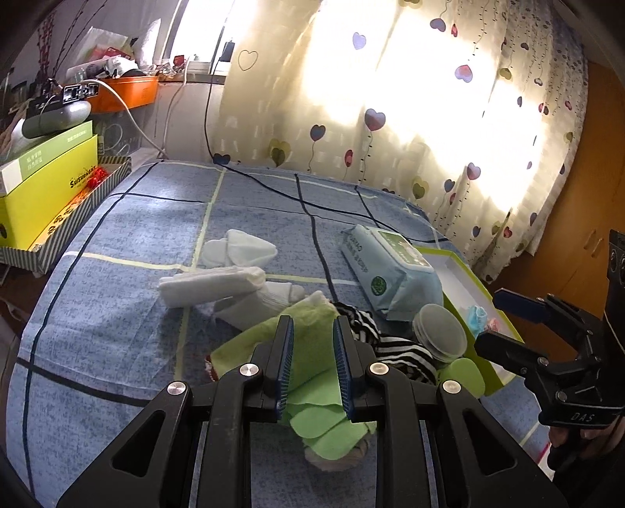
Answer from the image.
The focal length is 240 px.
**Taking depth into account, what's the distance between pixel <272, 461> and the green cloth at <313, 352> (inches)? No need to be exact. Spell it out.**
four inches

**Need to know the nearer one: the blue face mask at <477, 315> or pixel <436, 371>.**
pixel <436, 371>

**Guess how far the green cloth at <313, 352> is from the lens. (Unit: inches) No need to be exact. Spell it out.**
six inches

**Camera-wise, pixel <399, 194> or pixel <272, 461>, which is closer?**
pixel <272, 461>

